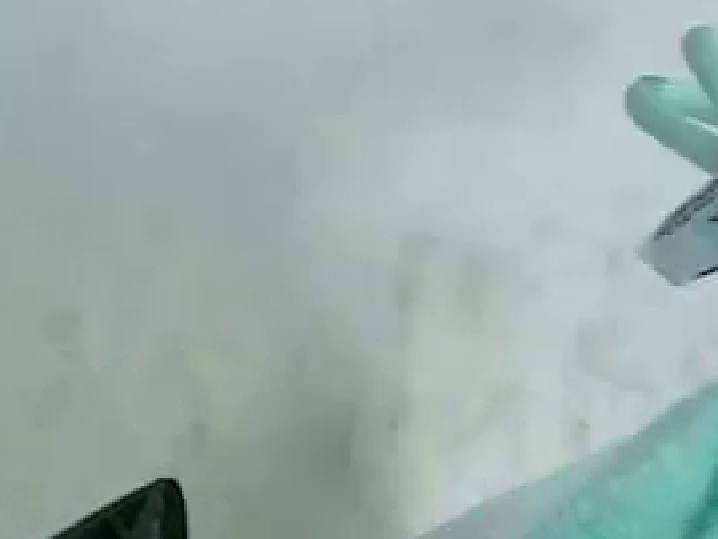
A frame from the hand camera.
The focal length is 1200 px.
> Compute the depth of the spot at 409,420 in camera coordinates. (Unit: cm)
approx. 31.1 cm
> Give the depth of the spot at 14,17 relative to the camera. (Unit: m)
approx. 0.352 m
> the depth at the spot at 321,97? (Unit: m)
approx. 0.333 m
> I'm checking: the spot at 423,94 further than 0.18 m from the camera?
yep
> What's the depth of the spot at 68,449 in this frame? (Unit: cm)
approx. 32.2 cm
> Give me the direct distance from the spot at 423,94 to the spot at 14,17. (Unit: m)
approx. 0.123 m
